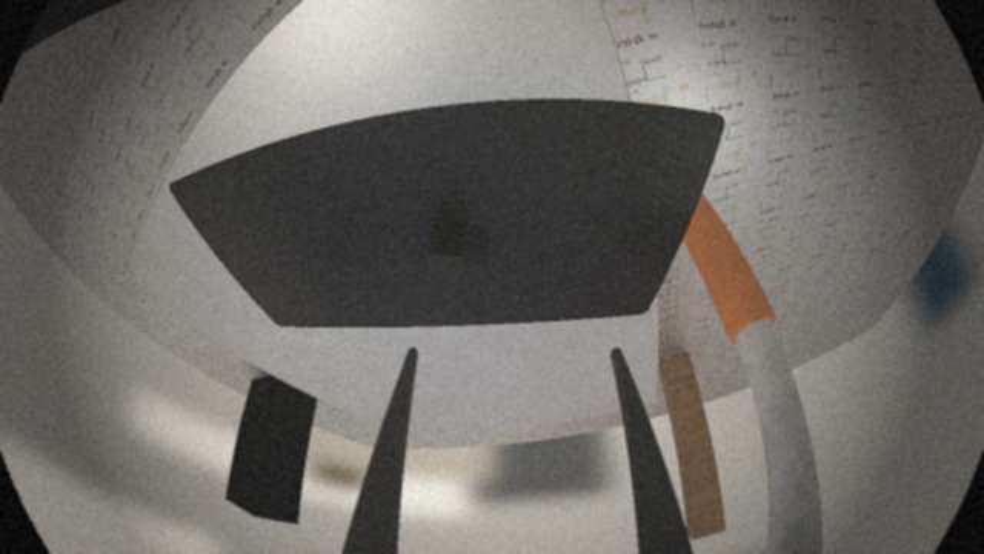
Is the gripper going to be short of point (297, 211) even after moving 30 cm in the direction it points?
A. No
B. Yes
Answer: A
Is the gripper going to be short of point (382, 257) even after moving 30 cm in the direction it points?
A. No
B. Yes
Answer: A
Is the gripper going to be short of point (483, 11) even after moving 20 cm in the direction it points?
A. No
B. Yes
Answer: A
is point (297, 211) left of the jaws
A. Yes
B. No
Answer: A
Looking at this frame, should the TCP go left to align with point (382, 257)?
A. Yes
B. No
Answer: A
